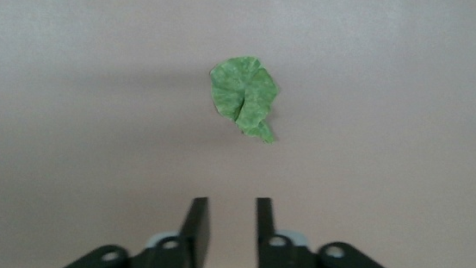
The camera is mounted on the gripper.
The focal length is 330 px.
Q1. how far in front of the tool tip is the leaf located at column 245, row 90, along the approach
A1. About 0.373 m along the axis.

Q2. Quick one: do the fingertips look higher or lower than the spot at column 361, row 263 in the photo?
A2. The fingertips are higher in the photo.

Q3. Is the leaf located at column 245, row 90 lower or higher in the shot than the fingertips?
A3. The leaf located at column 245, row 90 is higher in the shot.

